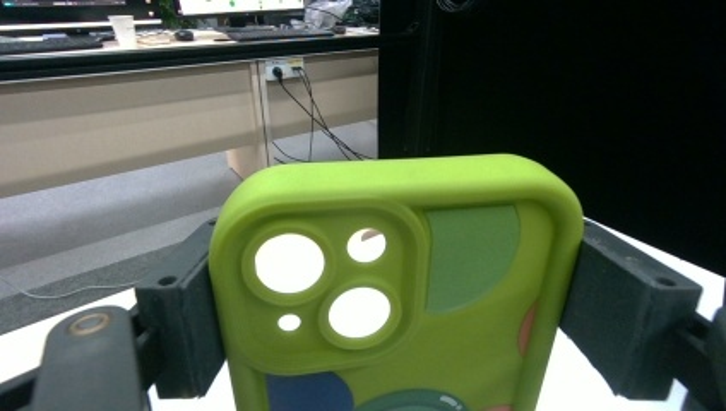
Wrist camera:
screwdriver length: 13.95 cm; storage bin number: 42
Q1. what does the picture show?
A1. it shows a gripper holding a green phone case with colourful shapes on it, with a cluttered desk in the background.

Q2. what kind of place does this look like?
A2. it looks like an office or lab, with desks and computer gear in the background.

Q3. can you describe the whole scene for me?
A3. a green phone case with camera cutouts is held between two dark gripper jaws above a white surface. behind it there's a desk with monitors, keyboards and a cup, with some cables hanging down below. a big black panel fills the upper right.

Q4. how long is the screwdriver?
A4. 13.95 cm

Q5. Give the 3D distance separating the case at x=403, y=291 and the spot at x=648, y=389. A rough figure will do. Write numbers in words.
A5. Five centimetres.

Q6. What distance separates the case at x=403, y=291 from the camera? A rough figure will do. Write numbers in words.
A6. Eight centimetres.

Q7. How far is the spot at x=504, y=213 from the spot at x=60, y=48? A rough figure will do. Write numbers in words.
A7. One hundred sixty-four centimetres.

